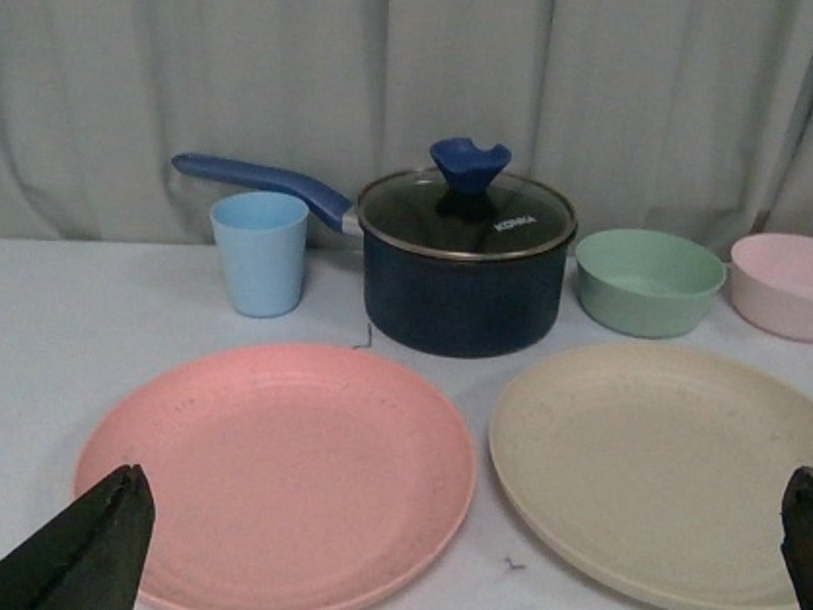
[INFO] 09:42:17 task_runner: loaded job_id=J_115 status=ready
Should the arm shift up or down, in the image from its camera, to be aimed at the pink plate near [275, 482]? down
How far is the pink plate near [275, 482] displaced sideways from the gripper fingers? left 2.8 inches
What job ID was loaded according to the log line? J_115
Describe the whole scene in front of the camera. A pink plate and a beige plate lie on a white surface, with a light blue cup, a dark blue lidded saucepan, a green bowl and a pale pink bowl behind them. A light grey curtain hangs in the background. Dark gripper fingers show at the lower left and right edges.
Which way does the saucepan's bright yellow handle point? The handle is blue, and it points left.
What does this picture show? It shows an arrangement of plates, bowls, a cup and a lidded saucepan on a white surface in front of a curtain.
